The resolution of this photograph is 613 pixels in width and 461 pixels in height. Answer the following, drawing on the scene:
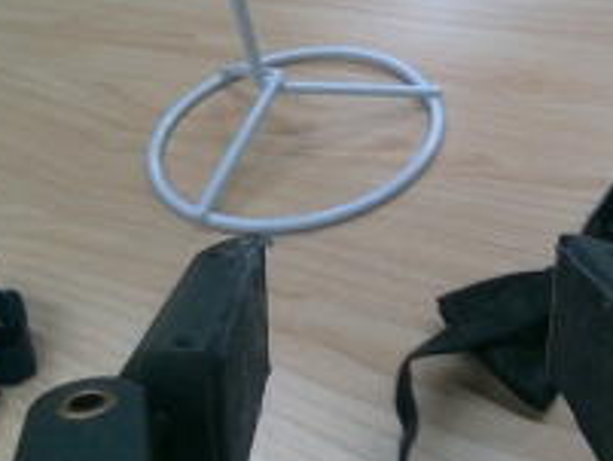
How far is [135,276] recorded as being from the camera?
0.863ft

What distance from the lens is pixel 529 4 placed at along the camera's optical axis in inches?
14.33

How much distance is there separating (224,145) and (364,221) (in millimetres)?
90

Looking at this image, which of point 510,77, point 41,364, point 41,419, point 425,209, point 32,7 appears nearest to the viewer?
point 41,419

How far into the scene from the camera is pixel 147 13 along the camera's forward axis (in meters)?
0.43

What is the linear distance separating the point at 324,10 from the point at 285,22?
26 mm

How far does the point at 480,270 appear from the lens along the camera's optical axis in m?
0.23

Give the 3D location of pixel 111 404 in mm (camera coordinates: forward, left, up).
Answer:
(70, 20, -18)

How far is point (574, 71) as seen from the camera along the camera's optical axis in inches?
12.21

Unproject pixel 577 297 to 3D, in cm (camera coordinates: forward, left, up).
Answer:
(9.2, -3.9, -1.0)

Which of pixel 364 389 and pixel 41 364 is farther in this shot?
pixel 41 364

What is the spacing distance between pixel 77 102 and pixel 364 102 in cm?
15.8

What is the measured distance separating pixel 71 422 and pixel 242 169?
238 mm

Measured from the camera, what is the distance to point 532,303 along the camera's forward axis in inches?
7.81

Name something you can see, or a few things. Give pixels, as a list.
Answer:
- black bow tie (507,325)

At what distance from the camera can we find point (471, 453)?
185 mm

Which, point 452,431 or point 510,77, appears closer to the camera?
point 452,431

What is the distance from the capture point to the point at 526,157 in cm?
27.2
